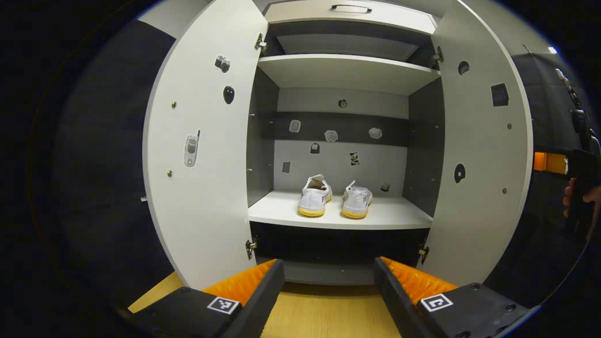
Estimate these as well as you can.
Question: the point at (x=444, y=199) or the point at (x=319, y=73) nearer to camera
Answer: The point at (x=444, y=199), I think.

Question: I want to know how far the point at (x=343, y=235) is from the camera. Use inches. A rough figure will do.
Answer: The depth is 25 inches.

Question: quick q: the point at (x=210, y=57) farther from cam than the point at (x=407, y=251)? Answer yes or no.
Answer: No

